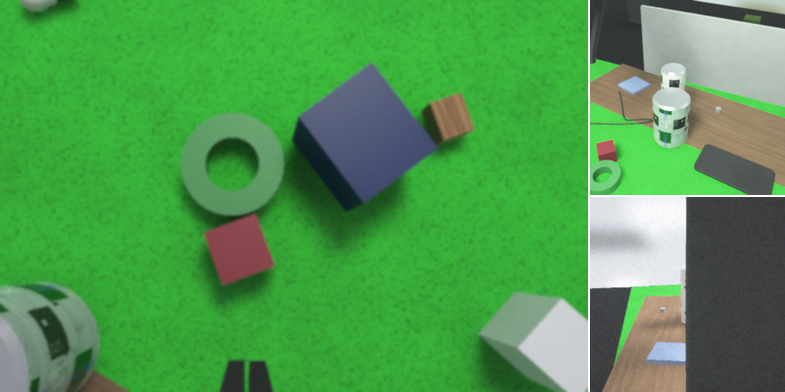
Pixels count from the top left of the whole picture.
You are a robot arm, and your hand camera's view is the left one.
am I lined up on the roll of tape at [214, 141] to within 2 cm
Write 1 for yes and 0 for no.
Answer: 0
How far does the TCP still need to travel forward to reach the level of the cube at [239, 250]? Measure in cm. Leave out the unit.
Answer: 16.0
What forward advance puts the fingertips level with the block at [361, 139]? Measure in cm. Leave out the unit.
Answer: 15.5
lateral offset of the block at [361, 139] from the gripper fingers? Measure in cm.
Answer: right 5.7
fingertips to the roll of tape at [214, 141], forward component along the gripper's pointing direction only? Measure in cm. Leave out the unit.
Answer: 19.5
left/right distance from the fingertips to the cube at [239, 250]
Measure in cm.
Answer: left 0.5
